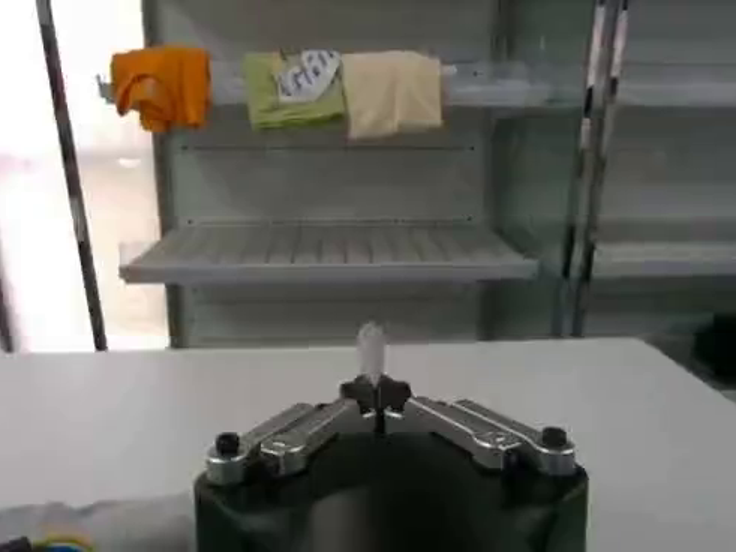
[INFO] pixel (14,78) distance from lens: 1.51 meters.
[INFO] nearest pick (pixel (83,45), pixel (531,419)): Pixel (531,419).
[INFO] Euclidean distance pixel (697,129) to pixel (83,45): 1.82 meters.
[INFO] nearer item, pixel (296,234) vs pixel (9,137): Pixel (296,234).
[INFO] camera-to-pixel (321,248) distance: 1.20 meters.
[INFO] pixel (697,129) z distance from camera: 1.43 meters.
